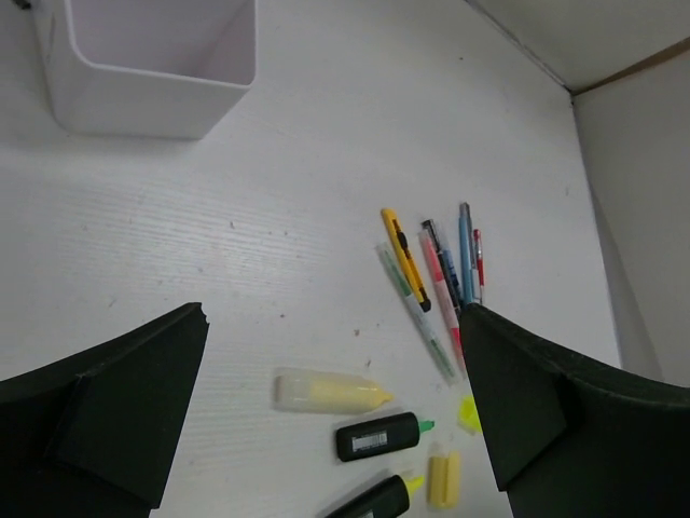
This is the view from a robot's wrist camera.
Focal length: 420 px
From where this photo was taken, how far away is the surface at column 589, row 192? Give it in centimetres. 77.1
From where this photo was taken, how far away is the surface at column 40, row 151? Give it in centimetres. 22.9
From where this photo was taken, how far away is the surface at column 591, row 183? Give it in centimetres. 82.0
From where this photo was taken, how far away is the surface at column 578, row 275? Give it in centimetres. 65.7
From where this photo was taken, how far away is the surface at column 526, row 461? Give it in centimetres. 9.6
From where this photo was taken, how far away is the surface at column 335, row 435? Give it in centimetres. 30.9
